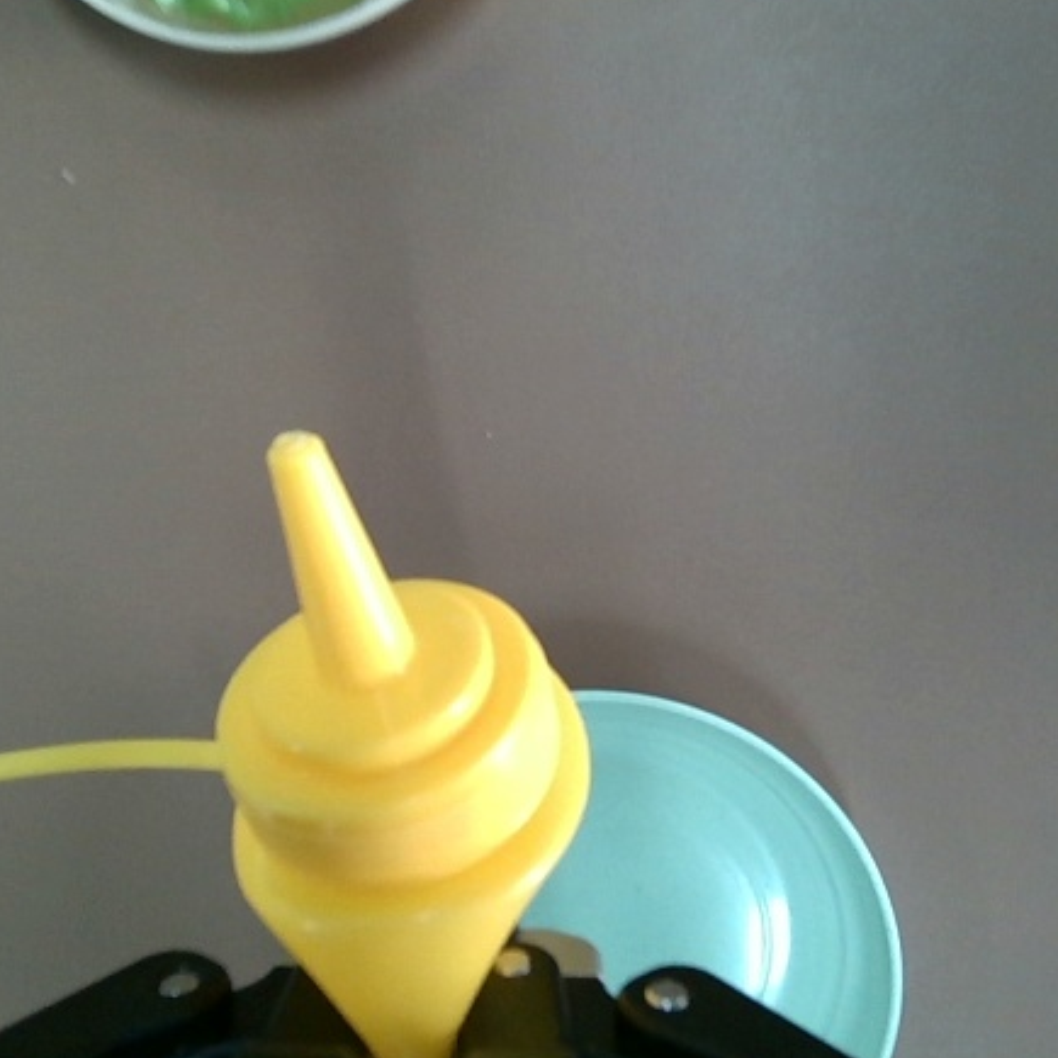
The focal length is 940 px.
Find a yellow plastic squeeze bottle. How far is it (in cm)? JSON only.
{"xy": [400, 730], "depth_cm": 9.8}
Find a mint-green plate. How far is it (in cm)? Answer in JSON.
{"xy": [711, 862], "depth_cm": 33.4}
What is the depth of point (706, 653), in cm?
33.0
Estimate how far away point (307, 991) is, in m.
0.11
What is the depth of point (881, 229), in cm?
30.8
